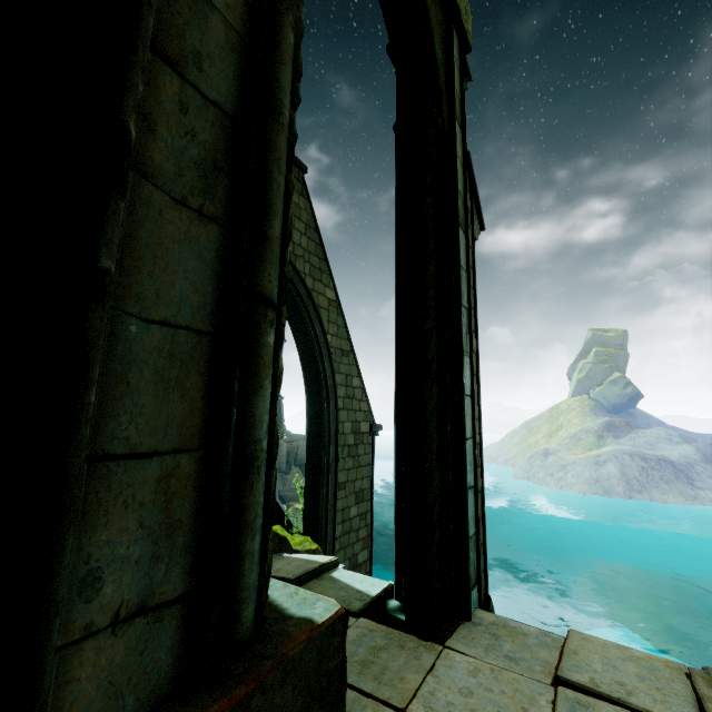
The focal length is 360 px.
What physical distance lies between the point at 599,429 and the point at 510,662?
53617 millimetres

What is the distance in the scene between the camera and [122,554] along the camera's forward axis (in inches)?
36.5

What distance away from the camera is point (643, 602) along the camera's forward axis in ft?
84.2

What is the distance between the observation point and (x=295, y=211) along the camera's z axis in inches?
313

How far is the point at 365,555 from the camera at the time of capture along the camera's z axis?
367 inches

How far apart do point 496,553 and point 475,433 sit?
36299 millimetres

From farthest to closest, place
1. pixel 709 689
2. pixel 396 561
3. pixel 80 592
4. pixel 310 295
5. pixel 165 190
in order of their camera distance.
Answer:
pixel 310 295, pixel 396 561, pixel 709 689, pixel 165 190, pixel 80 592

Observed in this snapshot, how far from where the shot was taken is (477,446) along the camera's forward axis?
4.39 meters

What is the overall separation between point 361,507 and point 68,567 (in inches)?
363

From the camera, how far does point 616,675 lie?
257 centimetres

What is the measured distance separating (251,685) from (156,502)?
25.3 inches

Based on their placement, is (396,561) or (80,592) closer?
(80,592)

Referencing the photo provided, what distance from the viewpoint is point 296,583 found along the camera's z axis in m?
3.83

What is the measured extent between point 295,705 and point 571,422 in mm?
67825

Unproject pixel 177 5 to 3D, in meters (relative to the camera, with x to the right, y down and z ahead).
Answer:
(-0.60, -1.17, 1.19)

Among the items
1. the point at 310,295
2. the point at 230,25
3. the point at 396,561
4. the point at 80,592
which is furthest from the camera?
the point at 310,295

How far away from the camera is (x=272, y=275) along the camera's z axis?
149 cm

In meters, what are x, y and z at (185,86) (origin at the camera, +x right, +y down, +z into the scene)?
(-0.57, -0.90, 1.19)

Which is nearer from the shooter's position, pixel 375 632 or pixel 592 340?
pixel 375 632

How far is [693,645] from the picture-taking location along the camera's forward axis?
21.2 m

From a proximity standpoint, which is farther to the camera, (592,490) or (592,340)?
(592,340)

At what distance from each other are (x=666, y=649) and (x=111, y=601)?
34053 mm

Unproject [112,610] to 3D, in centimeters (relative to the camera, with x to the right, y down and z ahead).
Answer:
(-61, 64, 90)
